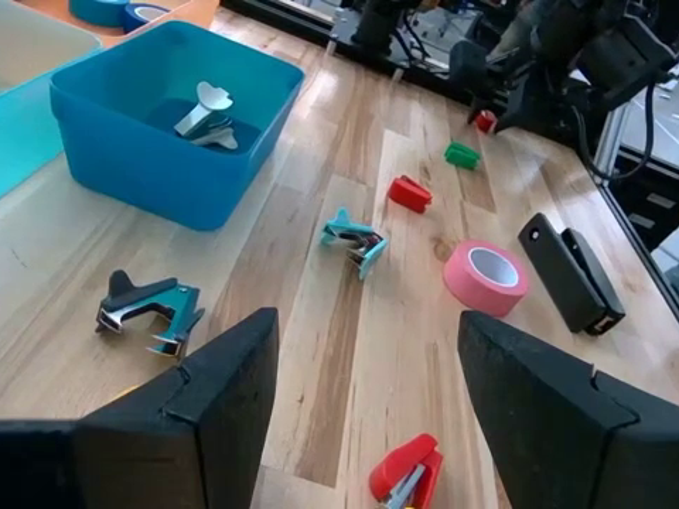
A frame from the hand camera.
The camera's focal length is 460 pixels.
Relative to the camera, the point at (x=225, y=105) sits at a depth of 0.368 m.
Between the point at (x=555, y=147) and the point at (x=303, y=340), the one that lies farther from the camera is the point at (x=555, y=147).
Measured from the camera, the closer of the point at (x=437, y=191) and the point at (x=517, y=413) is the point at (x=517, y=413).
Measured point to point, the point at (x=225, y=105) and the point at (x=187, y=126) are 0.036 m apart.
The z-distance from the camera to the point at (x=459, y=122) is 0.653 m.
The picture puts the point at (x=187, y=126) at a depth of 0.372 m.
